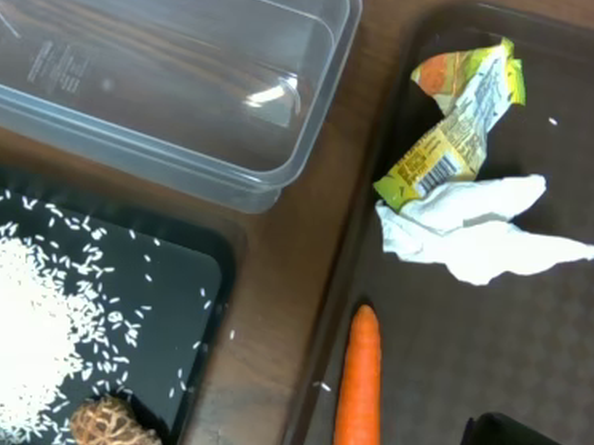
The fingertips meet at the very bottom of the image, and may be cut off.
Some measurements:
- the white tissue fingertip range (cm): 27.6
